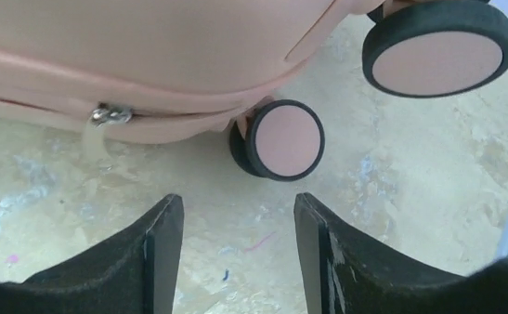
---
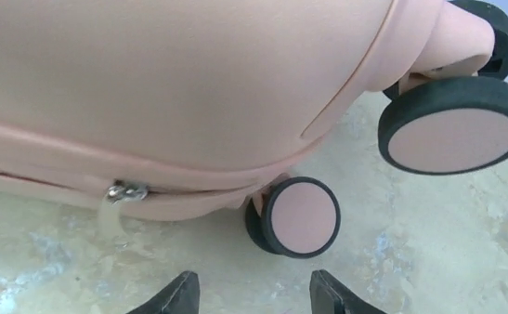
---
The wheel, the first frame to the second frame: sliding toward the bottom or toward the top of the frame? Toward the bottom
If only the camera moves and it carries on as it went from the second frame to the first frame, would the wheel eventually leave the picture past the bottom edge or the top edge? The top edge
